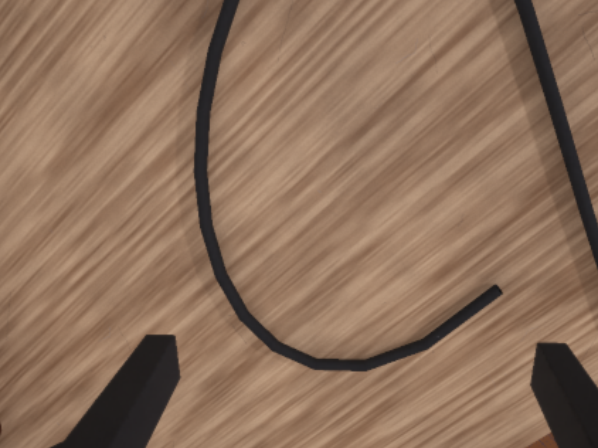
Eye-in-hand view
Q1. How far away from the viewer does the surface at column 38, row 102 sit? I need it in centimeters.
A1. 22.9 centimeters

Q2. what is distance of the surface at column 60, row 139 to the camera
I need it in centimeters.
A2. 23.5 centimeters

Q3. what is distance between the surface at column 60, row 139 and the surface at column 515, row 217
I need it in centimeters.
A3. 20.5 centimeters

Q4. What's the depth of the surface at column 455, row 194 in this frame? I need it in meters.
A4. 0.215 meters

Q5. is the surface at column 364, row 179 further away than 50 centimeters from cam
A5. no

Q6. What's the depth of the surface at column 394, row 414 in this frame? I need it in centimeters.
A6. 27.0 centimeters

